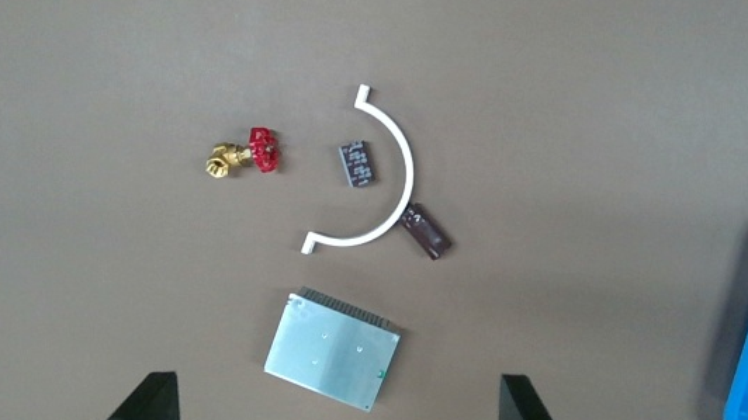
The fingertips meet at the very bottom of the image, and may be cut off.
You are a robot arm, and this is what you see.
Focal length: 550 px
Taken left-right from the claw, the red-handled brass valve is located 107 mm to the left.
In the gripper's camera frame, the direction toward the red-handled brass valve is up.
Along the camera's viewing axis, the red-handled brass valve is 583 mm out.
